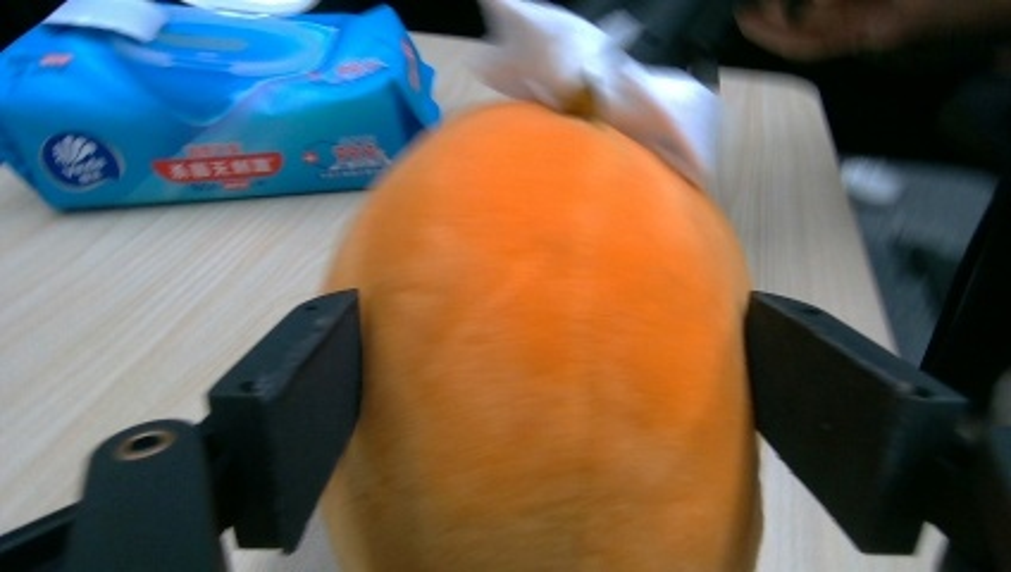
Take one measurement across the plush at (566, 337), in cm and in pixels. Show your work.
Actual size ≈ 6.6 cm
Endpoints: (363, 337), (742, 337)
Apparent size = 742 - 363 = 379 px
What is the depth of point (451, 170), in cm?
9.3
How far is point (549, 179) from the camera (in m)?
0.09
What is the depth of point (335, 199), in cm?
28.3
